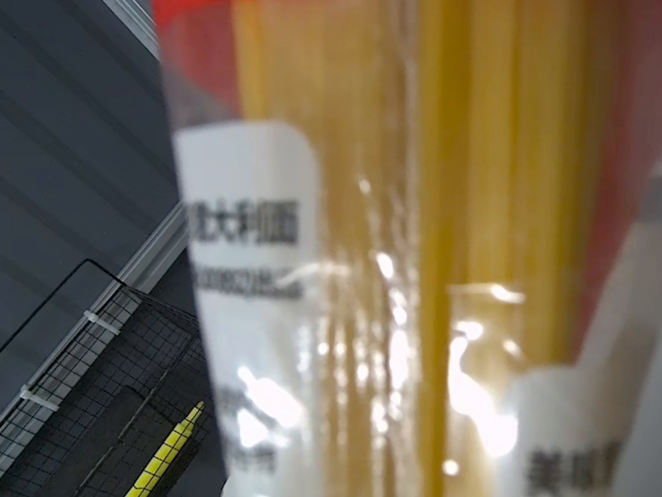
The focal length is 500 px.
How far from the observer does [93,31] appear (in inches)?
23.81

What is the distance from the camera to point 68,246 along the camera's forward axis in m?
0.592

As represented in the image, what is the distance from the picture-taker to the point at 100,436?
559 mm

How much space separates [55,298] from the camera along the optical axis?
1.916ft

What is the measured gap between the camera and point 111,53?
0.615 m

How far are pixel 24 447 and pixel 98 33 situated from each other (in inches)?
16.08

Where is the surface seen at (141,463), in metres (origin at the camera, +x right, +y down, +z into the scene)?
(-0.173, 0.192, 0.498)

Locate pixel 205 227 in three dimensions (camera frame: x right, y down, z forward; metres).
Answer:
(-0.011, -0.002, 0.051)

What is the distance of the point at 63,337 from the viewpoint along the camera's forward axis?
0.587 meters

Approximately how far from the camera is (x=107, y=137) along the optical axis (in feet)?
2.009

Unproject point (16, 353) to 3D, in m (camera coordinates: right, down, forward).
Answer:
(-0.309, 0.103, 0.566)

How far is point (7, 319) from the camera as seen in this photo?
0.565 metres

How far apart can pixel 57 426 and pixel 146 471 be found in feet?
0.482

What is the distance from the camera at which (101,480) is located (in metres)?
0.506
